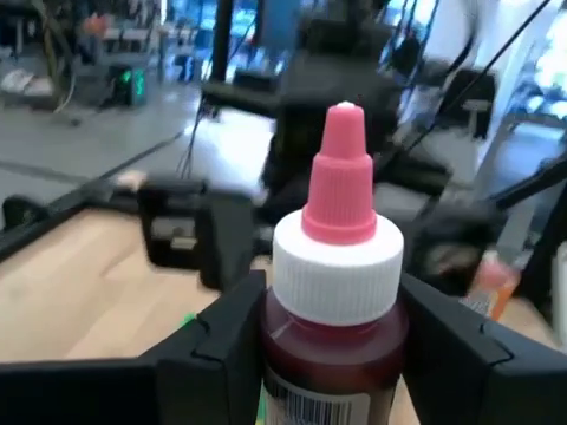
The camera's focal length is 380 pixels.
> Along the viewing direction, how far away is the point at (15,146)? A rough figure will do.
Roughly 2.96 m.
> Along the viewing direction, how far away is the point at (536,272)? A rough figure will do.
Roughly 0.57 m.
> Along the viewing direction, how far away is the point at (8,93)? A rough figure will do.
Roughly 3.90 m.
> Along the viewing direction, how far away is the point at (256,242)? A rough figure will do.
Roughly 0.19 m.
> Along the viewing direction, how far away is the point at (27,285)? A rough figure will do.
Roughly 0.44 m.
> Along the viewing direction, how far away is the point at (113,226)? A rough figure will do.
Roughly 0.58 m.
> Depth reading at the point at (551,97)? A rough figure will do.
Roughly 3.54 m.
